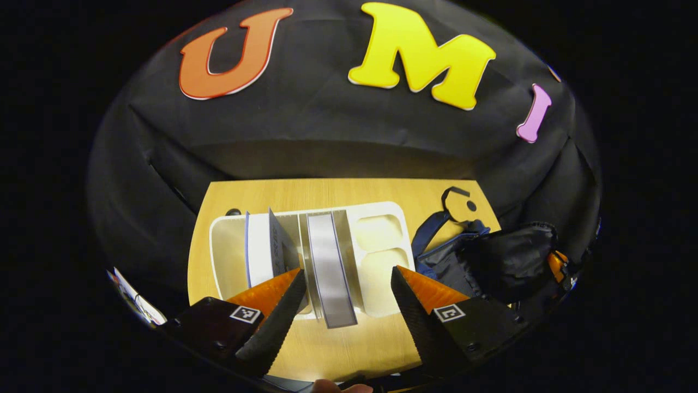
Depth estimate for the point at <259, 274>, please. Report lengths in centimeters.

15.0

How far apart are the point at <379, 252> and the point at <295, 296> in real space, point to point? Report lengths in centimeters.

15.5

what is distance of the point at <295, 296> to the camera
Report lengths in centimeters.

11.7

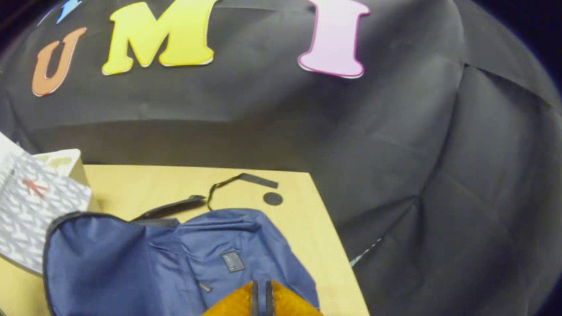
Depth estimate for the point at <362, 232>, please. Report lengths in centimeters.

77.9

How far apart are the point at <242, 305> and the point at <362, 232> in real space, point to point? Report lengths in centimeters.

80.9

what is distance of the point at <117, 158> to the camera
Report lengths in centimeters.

62.4

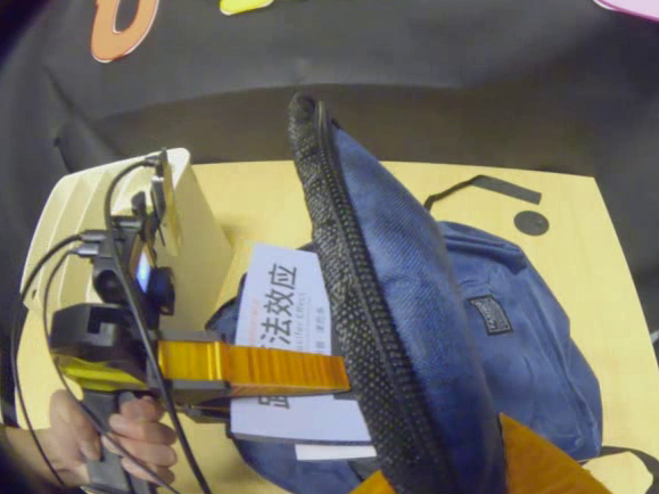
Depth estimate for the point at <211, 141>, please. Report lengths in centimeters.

78.9

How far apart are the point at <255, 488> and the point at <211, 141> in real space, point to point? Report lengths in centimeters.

73.2

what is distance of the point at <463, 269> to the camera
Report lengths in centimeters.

42.0

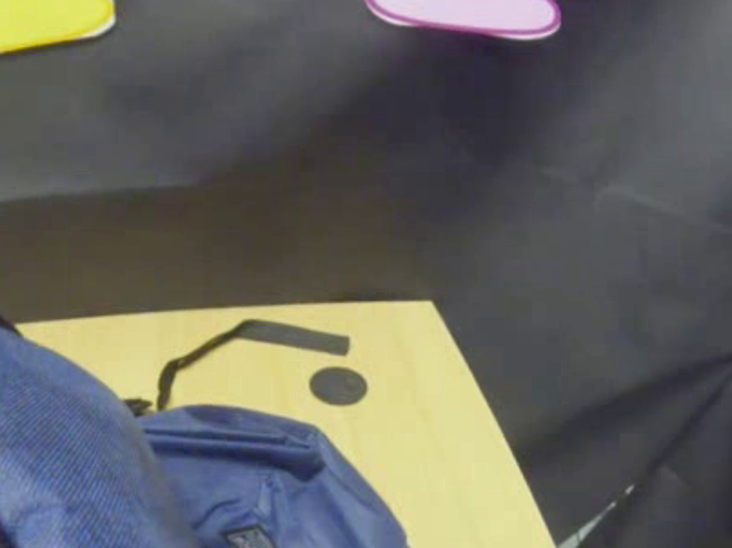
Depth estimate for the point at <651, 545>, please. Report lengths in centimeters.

73.4

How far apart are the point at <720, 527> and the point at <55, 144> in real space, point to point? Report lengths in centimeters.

93.2

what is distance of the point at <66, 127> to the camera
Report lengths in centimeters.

52.2

